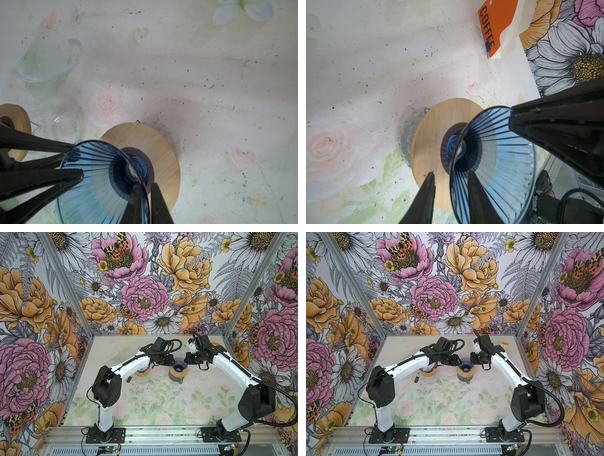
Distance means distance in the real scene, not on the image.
Question: Straight-line distance, pixel [379, 131] to pixel [417, 152]? Round it. Reply in plain English.
Answer: Pixel [417, 152] lies at a distance from pixel [379, 131] of about 11 cm.

Question: Straight-line distance, pixel [309, 106] to the round wooden disc at [428, 139]? Round it. Reply in plain English.
Answer: The round wooden disc at [428, 139] lies at a distance from pixel [309, 106] of about 17 cm.

Question: Straight-line distance, pixel [314, 11] to pixel [424, 166]? Round it. Reply in plain English.
Answer: Pixel [424, 166] lies at a distance from pixel [314, 11] of about 25 cm.

Question: Straight-line distance, pixel [384, 53] to pixel [381, 199]? Round it. Reply in plain English.
Answer: Pixel [381, 199] lies at a distance from pixel [384, 53] of about 22 cm.

Question: checking depth order, pixel [417, 152] or pixel [314, 11] nearer the camera? Reply in plain English.
Answer: Looking at pixel [417, 152] and pixel [314, 11], what sits nearer the lens is pixel [417, 152].

Question: Who's farther from the camera here, pixel [381, 199] or the round wooden disc at [428, 139]? Reply in plain English.
Answer: Of pixel [381, 199] and the round wooden disc at [428, 139], the one sitting further away is pixel [381, 199].

Question: Estimate the distance from the camera to pixel [424, 166]. Round it. Reply in plain English.
Answer: Along the camera's viewing axis, pixel [424, 166] is 13 cm out.

